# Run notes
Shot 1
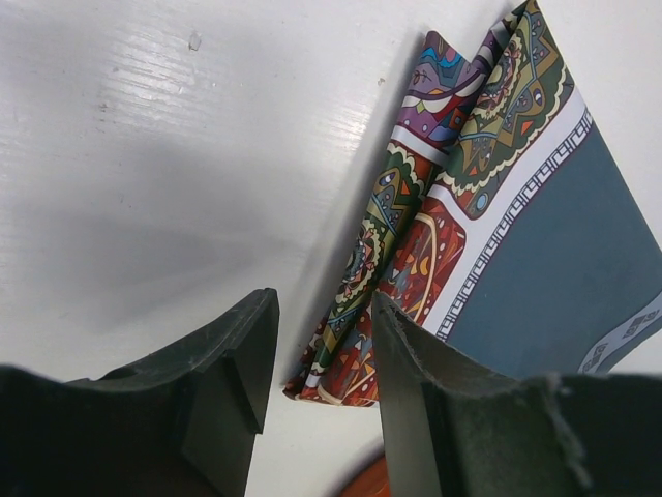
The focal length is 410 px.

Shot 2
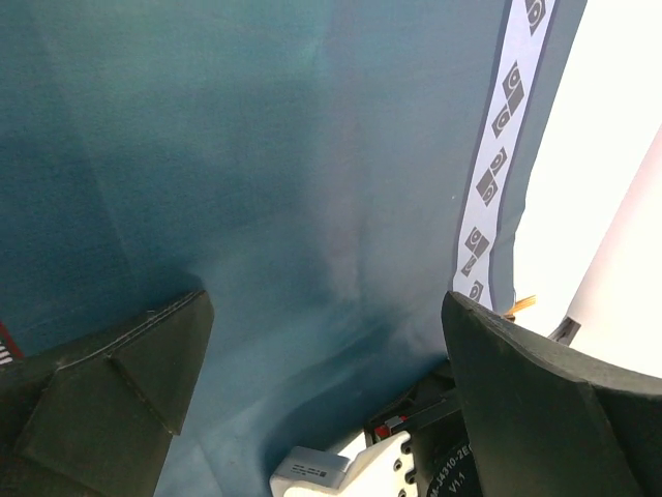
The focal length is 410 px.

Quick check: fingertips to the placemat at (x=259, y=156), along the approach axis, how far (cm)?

2.7cm

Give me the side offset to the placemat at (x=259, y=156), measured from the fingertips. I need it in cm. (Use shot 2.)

1.9cm left

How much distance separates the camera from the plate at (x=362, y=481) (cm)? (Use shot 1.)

26.0cm

